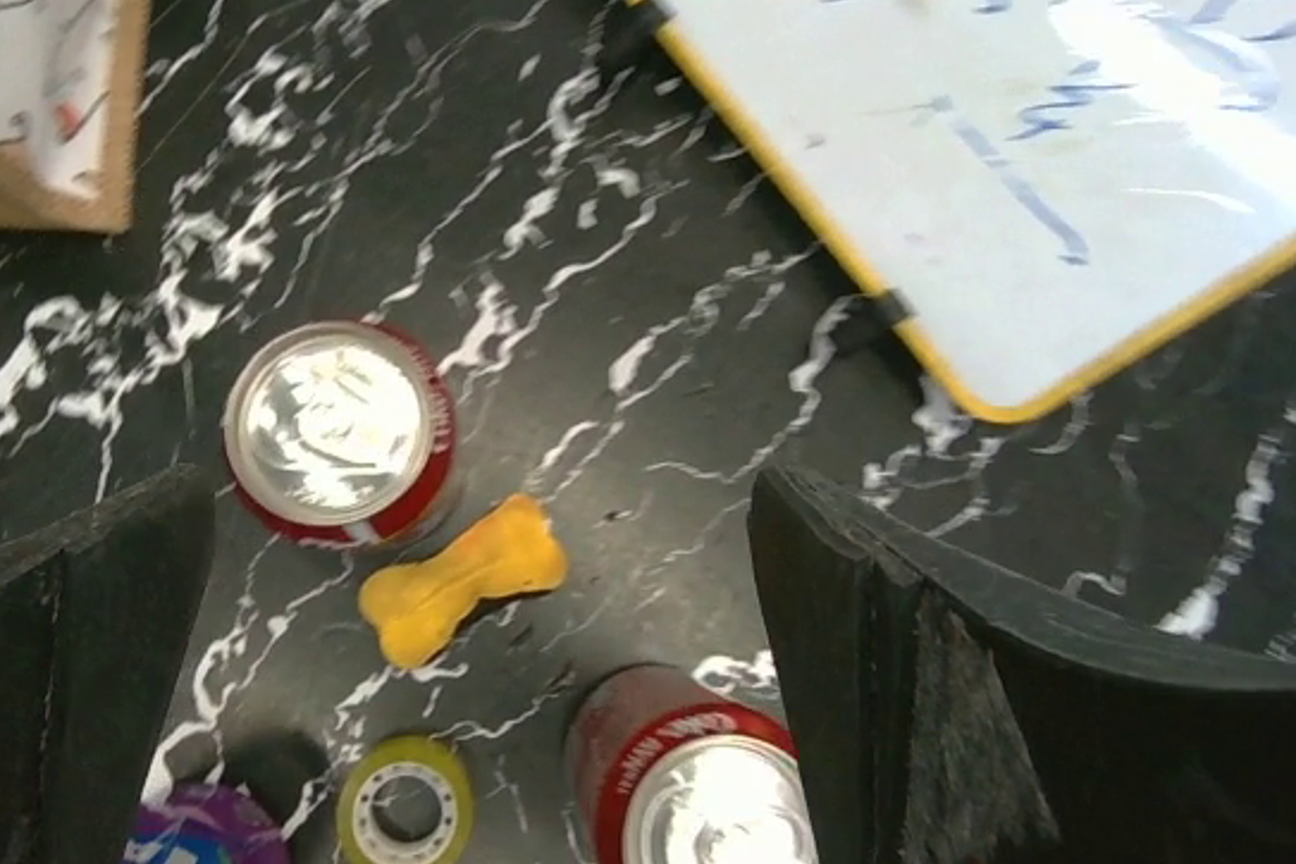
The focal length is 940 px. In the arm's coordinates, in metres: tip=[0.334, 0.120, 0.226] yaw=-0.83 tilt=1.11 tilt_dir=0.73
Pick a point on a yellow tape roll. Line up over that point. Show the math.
Yellow tape roll: pixel (397, 862)
Where the gripper would land: (485, 544)
Offset right in the picture: about -0.031 m
Offset up in the picture: about -0.108 m
Picture right, in the arm's axes = (cos(yaw), sin(yaw)) = (cos(-0.83), sin(-0.83)) = (0.675, -0.738)
Picture up, in the arm's axes = (-sin(yaw), cos(yaw)) = (0.738, 0.675)
Move = offset right * picture right + offset up * picture up = -0.031 * (0.675, -0.738) + (-0.108) * (0.738, 0.675) = (-0.101, -0.050) m
New position = tip + move = (0.334, 0.120) + (-0.101, -0.050) = (0.233, 0.070) m
Distance to move = sqrt((-0.101)^2 + (-0.050)^2) = 0.113 m
Lined up already (within 0.02 m)? 0.113 >= 0.02, so no
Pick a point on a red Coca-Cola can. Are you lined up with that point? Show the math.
Red Coca-Cola can: pixel (337, 414)
Where the gripper would land: (485, 544)
Offset right in the picture: about -0.040 m
Offset up in the picture: about 0.029 m
Picture right, in the arm's axes = (cos(yaw), sin(yaw)) = (cos(-0.83), sin(-0.83)) = (0.675, -0.738)
Picture up, in the arm's axes = (-sin(yaw), cos(yaw)) = (0.738, 0.675)
Move = offset right * picture right + offset up * picture up = -0.040 * (0.675, -0.738) + 0.029 * (0.738, 0.675) = (-0.006, 0.049) m
New position = tip + move = (0.334, 0.120) + (-0.006, 0.049) = (0.328, 0.169) m
Distance to move = sqrt((-0.006)^2 + 0.049^2) = 0.049 m
Lined up (within 0.02 m)? 0.049 >= 0.02, so no
